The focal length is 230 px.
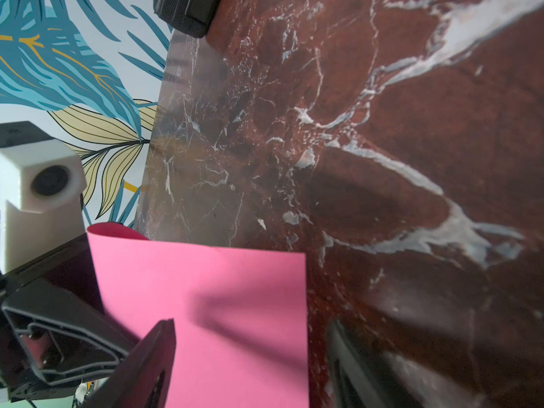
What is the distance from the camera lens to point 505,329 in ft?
0.23

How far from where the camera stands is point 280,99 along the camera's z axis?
15.5 cm

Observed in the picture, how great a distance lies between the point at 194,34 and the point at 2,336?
1.065ft

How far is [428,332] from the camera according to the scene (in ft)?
0.27

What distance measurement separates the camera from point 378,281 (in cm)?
9.5

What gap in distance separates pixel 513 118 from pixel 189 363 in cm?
14.8

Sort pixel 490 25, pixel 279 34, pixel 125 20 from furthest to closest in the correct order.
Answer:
1. pixel 125 20
2. pixel 279 34
3. pixel 490 25

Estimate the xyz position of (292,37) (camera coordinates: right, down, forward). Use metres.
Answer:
(0.012, -0.103, 0.153)

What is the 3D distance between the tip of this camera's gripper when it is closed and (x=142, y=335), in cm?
6.3

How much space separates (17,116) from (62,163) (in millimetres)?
521

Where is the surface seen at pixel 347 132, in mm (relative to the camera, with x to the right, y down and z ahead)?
(35, -32, 113)

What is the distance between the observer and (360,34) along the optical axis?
11.4 cm

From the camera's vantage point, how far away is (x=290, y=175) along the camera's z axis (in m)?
0.14

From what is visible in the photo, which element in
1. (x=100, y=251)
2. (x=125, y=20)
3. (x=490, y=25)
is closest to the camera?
(x=490, y=25)

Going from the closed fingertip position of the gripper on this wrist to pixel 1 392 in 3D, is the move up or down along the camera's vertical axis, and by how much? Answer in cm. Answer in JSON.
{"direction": "down", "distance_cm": 17.5}

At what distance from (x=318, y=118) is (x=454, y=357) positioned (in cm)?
10.5

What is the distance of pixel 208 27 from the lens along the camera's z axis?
0.917 feet

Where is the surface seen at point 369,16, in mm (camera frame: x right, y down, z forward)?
(45, -82, 112)

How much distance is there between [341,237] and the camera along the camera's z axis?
0.11m

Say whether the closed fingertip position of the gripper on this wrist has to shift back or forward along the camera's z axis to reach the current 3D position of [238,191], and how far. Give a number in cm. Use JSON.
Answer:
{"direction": "forward", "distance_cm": 8.7}

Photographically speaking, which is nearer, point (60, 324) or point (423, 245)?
point (423, 245)

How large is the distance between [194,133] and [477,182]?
264 mm

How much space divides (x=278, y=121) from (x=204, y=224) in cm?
12.3

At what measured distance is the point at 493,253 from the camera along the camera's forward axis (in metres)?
0.07

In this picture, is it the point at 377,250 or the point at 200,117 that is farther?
the point at 200,117

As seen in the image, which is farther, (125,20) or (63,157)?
(125,20)

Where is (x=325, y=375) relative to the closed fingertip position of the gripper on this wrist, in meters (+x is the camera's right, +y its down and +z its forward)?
(0.033, 0.022, 0.012)
